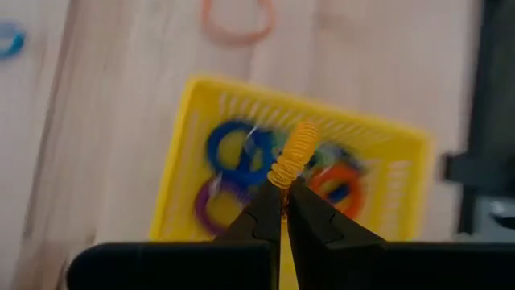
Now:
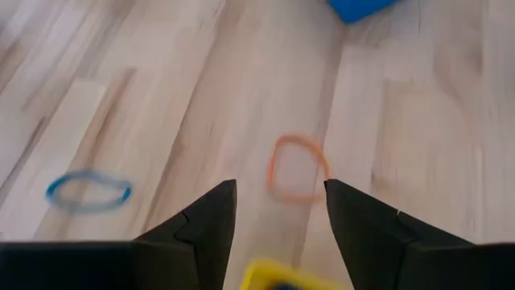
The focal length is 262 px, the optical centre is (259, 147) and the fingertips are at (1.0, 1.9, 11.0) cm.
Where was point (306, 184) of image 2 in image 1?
[248, 22]
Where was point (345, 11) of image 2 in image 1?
out of view
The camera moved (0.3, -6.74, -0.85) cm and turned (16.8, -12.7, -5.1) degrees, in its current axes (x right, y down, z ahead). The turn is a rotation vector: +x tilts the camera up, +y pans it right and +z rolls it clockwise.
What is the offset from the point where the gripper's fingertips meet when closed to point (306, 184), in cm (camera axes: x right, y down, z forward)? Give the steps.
Match in image 1: (248, 22)
Lens distortion: small
Corrected for the turn = (248, 22) rotated by (-16.8, 12.7, 5.1) degrees = (313, 108)
Shift in y = 108 − 184 = -76 px
Pixels from centre = 108 − 147 = -39 px
Depth = (focal length × move down − pixels from centre × move ahead) / shift = (262 × (-6.74) − (-39) × (-0.85)) / (-76) = (-1765.88 − 33.15) / (-76) = -1799.03 / (-76) = 23.7 cm
Right of the camera = (x − centre x) × depth / focal length = (306 − 259) × 23.7 / 262 = 4.3 cm
Down from the camera = (y − centre y) × depth / focal length = (184 − 147) × 23.7 / 262 = 3.3 cm
From the fingertips = (right, down, depth) − fingertips = (4.3, 3.3, 23.7) − (1.0, 1.9, 11.0) = (3.3, 1.4, 12.7) cm
Between the fingers? no
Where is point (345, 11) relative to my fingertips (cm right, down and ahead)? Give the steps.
Match in image 1: out of view, so can't triangulate
Estimated depth ≈ 27.3 cm
Right of the camera ≈ 9.1 cm
Down from the camera ≈ -14.3 cm
From the fingertips = (right, down, depth) − fingertips = (9.1, -14.3, 27.3) − (1.0, 1.9, 11.0) = (8.1, -16.2, 16.3) cm
Between the fingers? no
